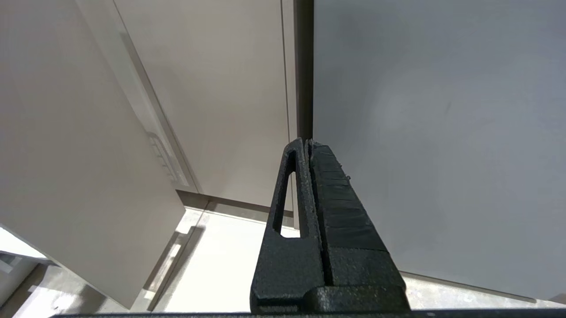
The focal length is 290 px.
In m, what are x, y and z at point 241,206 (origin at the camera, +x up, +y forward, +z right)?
(-0.154, 0.962, -0.140)

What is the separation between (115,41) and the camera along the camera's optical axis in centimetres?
55.5

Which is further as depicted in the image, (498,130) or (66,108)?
(66,108)

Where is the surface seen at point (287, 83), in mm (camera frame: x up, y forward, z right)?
(144, 526, 9)

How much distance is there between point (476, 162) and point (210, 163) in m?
0.595

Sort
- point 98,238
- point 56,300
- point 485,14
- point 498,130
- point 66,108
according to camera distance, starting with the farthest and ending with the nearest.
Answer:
1. point 56,300
2. point 98,238
3. point 66,108
4. point 498,130
5. point 485,14

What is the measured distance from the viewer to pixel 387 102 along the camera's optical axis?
0.411m

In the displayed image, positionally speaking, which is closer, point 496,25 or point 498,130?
point 496,25

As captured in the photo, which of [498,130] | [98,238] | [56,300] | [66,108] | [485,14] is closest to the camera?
[485,14]

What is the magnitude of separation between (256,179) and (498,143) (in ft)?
1.722

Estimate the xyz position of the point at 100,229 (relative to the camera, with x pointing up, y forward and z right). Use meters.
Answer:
(-0.137, 0.566, -0.366)

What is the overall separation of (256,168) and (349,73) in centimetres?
38.9

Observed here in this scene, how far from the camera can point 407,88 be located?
1.265 ft

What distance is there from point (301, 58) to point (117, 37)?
36.4 centimetres

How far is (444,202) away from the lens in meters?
0.517

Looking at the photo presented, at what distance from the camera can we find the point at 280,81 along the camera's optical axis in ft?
1.722

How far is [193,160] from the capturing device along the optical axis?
773mm

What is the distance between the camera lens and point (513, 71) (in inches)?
13.12

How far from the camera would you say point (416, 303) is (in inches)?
28.96

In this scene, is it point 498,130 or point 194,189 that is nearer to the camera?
point 498,130

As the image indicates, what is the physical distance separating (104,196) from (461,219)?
0.703m

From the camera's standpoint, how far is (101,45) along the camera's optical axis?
1.871 feet

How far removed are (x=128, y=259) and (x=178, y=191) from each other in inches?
15.81
